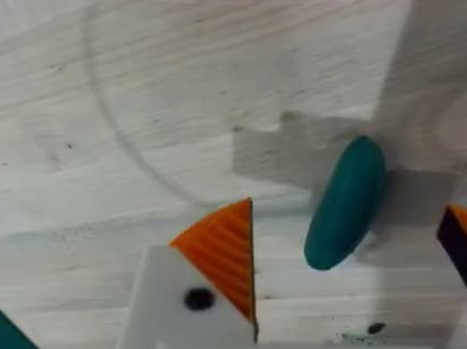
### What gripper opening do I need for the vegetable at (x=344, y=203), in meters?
About 0.031 meters across.

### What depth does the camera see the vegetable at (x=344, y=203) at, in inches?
The depth is 8.4 inches.

